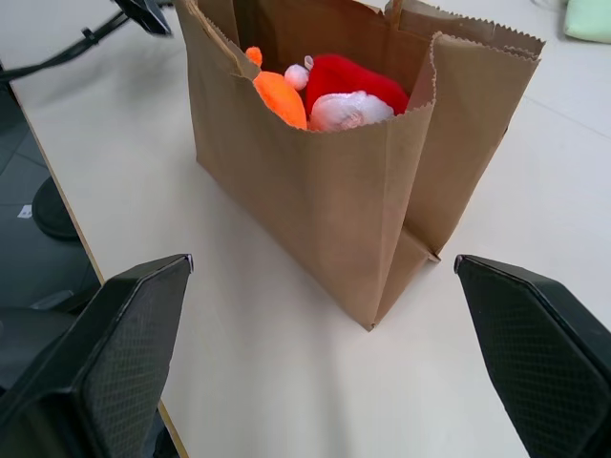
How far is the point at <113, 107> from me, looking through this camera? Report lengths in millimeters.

approx. 354 mm

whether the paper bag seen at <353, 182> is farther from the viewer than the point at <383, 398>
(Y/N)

N

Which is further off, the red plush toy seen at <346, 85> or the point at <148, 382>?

the red plush toy seen at <346, 85>

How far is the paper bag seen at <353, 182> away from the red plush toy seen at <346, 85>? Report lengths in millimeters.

approx. 116 mm

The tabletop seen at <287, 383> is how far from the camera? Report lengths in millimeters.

approx. 211 mm

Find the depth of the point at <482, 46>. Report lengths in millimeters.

approx. 139 mm

